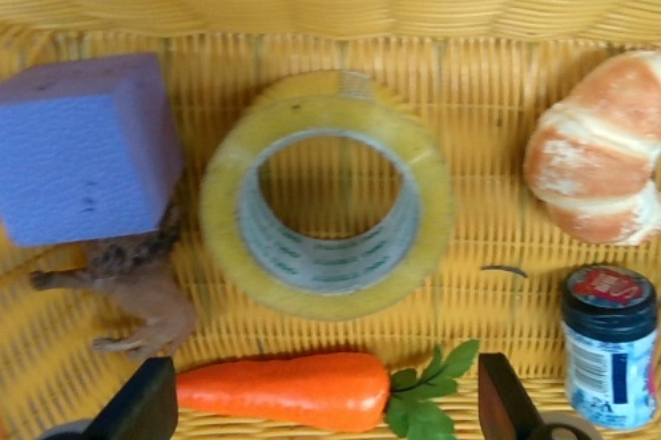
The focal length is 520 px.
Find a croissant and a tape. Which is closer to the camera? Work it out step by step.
Croissant: at (596, 145), depth ≈ 22.1 cm
Tape: at (330, 279), depth ≈ 25.1 cm
Comparison: 22.1 < 25.1
Answer: croissant
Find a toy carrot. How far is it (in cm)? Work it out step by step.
Pixel: (337, 391)
Endpoints: (201, 411), (442, 411)
Apparent size = 442 − 201 = 241 px
Real size ≈ 14.3 cm
Depth = focal length × real size ÷ apparent size = 520 × 14.3 ÷ 241 = 30.9 cm
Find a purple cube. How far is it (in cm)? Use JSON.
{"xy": [73, 149], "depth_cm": 19.1}
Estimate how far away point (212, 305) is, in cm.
30.0
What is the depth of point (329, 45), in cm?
24.8
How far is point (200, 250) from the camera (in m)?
0.29
